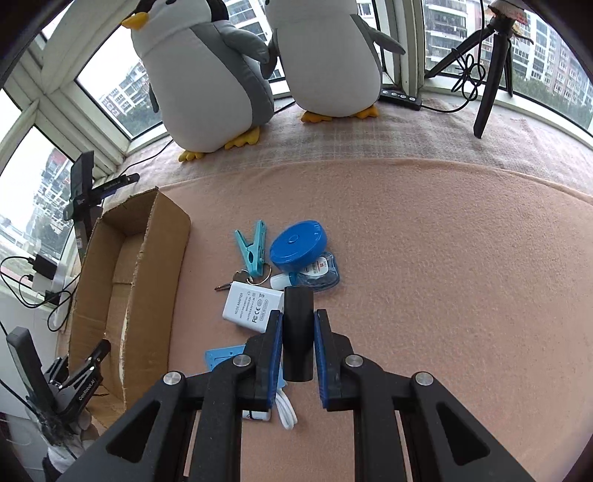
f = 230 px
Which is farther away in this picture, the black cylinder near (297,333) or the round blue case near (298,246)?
The round blue case
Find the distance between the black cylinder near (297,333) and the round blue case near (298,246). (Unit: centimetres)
7.8 cm
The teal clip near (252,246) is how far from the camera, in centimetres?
20.1 cm
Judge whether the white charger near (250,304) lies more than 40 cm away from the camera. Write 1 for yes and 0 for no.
0
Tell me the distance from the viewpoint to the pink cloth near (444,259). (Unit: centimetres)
16.1 cm
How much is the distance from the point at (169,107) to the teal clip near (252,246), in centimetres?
24.5 cm
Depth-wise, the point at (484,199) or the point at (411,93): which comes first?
The point at (484,199)
